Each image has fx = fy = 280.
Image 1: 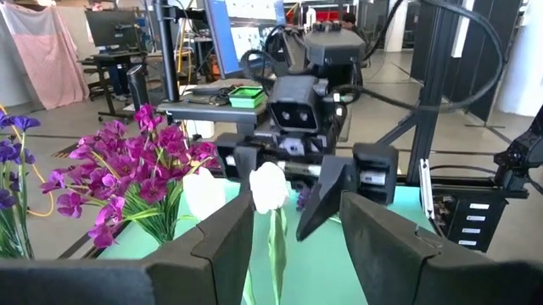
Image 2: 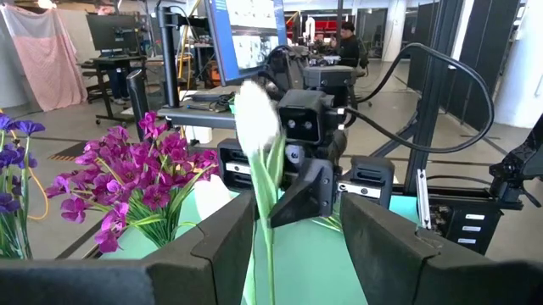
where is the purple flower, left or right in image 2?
left
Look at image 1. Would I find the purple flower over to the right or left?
left
